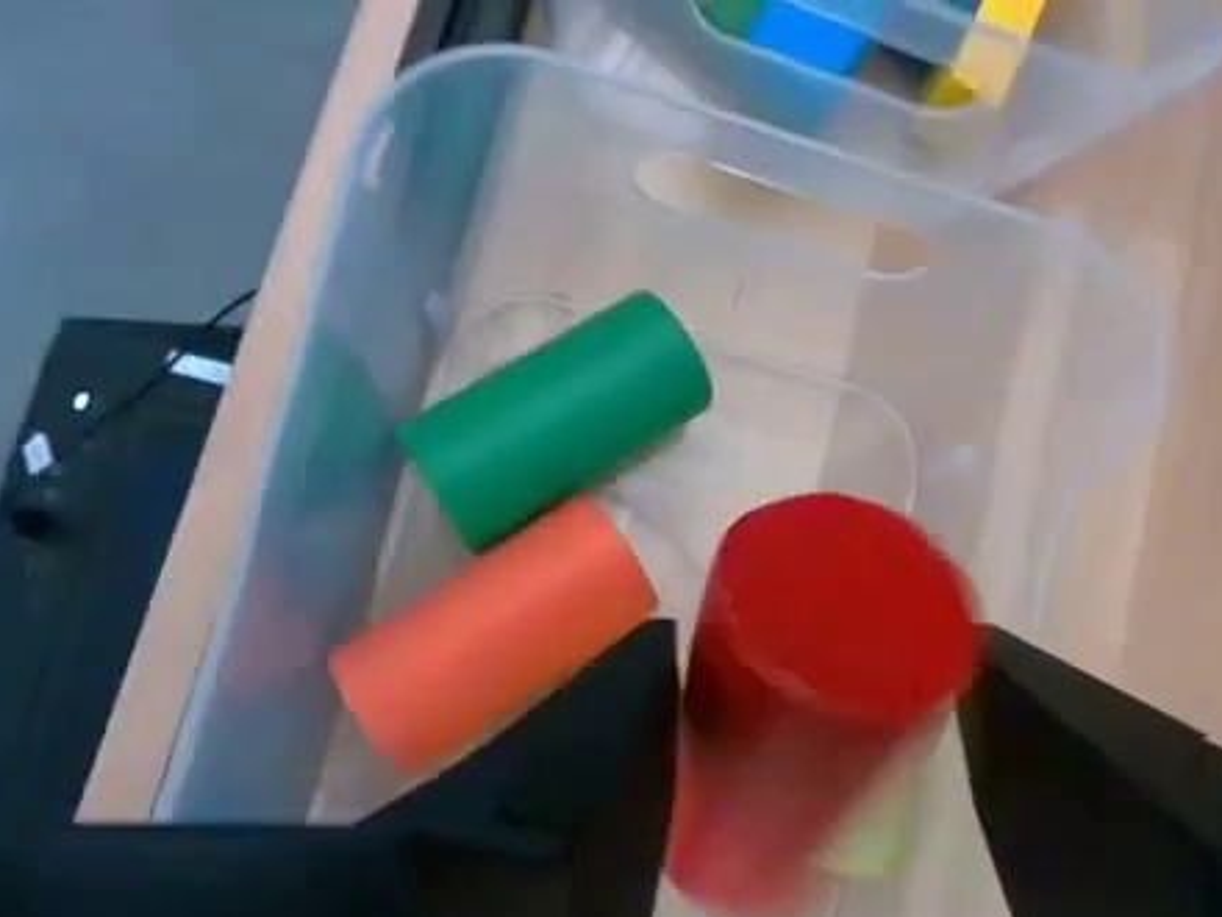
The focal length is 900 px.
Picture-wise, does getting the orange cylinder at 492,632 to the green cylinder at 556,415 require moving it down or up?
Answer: up
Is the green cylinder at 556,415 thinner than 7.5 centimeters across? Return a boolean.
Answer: true
